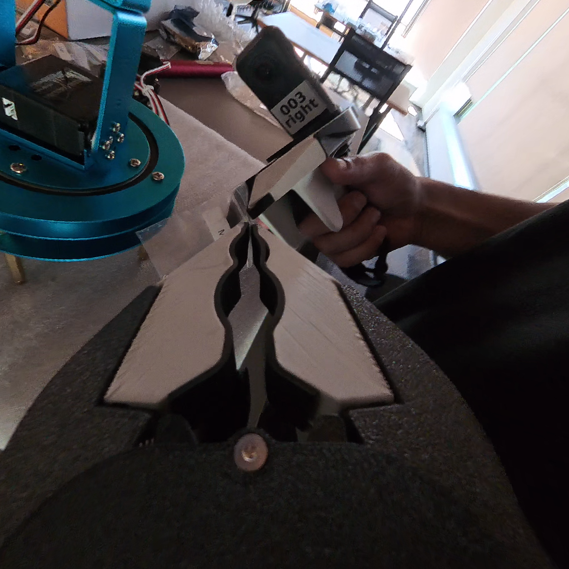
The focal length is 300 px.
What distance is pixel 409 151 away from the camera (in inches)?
155.17

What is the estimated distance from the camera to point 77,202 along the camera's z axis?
123mm

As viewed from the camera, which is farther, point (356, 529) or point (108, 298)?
point (108, 298)

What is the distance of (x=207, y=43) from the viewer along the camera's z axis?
42.7 cm

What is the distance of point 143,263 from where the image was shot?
0.666ft

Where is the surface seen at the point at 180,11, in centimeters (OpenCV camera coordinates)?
(-15.6, -41.1, 40.3)

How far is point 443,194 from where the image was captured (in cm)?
27.7

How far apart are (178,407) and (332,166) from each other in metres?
0.18

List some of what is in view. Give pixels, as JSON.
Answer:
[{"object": "clear bag", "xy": [181, 239]}]

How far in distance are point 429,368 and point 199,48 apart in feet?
1.68

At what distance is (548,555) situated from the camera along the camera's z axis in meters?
0.15

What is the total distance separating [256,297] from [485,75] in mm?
5202

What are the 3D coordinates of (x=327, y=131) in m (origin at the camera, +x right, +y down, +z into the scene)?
(0.025, -0.093, 0.178)

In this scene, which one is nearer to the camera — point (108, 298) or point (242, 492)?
point (242, 492)

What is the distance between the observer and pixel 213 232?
151 mm

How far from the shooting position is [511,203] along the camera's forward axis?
0.29m

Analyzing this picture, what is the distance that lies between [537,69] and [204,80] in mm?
3915
